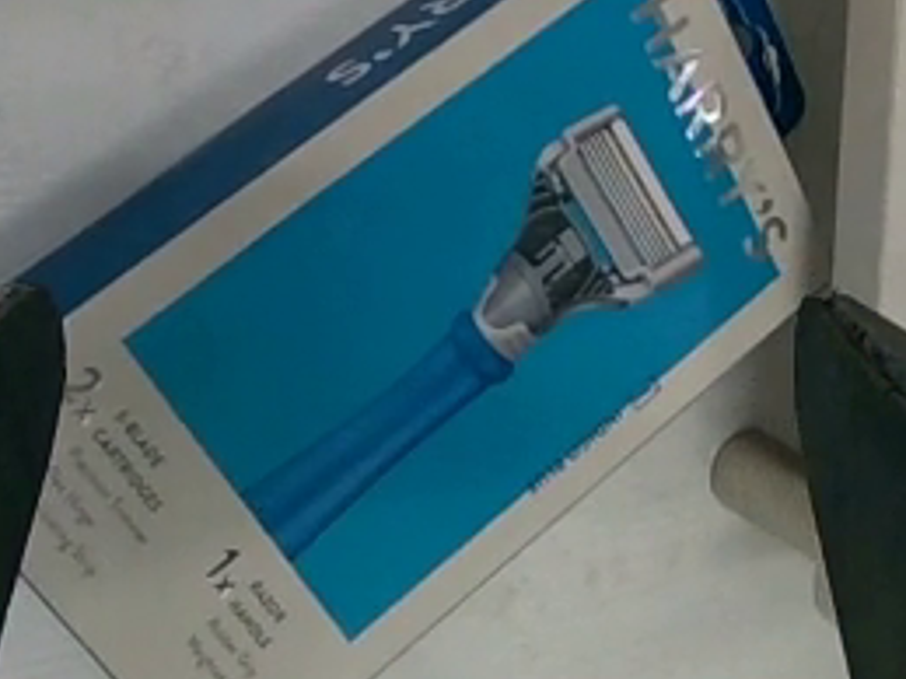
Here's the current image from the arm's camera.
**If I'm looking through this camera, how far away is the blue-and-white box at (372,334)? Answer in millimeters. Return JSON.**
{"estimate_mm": 286}

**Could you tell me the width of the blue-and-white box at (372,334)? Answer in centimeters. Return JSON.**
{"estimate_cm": 11.5}

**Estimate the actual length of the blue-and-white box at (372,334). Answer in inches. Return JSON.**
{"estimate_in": 7.3}

